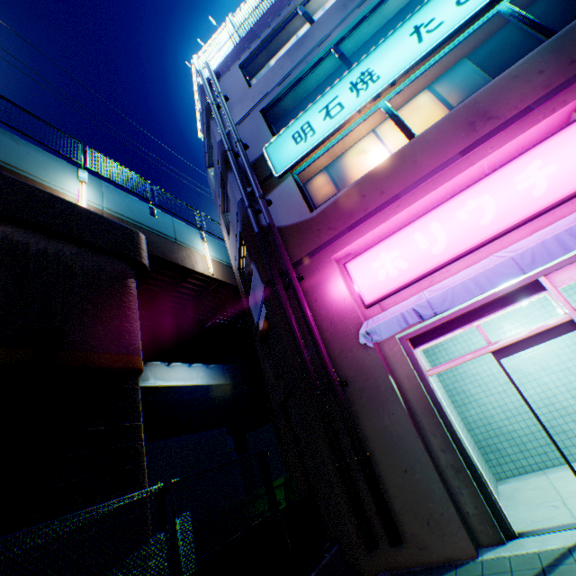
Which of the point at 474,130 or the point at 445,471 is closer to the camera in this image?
the point at 445,471

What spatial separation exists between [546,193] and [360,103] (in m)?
4.49

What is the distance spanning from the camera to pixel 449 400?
7.30 metres

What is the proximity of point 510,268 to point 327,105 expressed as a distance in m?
6.10

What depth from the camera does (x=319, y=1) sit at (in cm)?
979

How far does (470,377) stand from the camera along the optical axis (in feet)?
24.1

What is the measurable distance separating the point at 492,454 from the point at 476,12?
9.69 meters

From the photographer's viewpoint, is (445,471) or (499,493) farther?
(499,493)

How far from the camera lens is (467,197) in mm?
5352

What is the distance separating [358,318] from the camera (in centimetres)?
581

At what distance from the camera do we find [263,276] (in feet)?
24.4

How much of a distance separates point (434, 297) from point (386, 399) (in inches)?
79.0

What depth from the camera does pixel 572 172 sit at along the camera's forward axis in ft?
15.1

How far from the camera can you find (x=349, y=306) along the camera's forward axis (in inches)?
235

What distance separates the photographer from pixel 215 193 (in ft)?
42.6

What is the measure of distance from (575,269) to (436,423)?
3.32 meters

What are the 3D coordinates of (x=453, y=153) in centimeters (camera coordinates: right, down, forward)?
(322, -262, 561)

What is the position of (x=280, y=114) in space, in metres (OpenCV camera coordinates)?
(-0.25, -5.75, 9.56)

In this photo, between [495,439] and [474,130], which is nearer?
[474,130]

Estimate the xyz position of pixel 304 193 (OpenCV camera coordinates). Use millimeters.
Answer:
(474, -2704, 8203)

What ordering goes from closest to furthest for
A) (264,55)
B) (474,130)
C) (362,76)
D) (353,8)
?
(474,130), (362,76), (353,8), (264,55)

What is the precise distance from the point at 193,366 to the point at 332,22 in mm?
19790

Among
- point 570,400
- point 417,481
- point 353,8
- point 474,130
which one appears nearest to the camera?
point 417,481
